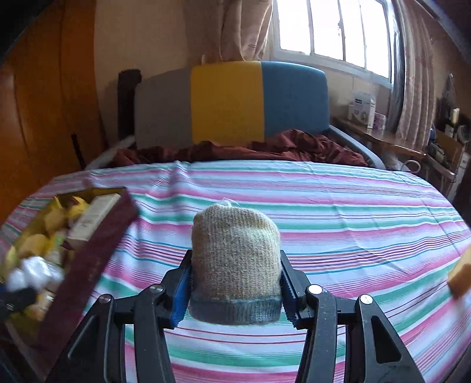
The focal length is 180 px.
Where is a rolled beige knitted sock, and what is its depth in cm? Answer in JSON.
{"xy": [235, 259], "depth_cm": 8.8}
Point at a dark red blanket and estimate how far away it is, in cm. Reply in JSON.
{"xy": [265, 147], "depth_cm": 56.3}
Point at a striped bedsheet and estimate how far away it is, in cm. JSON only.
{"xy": [324, 212], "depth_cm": 27.6}
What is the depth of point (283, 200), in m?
0.304
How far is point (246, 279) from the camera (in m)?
0.082
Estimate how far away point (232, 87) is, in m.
0.779
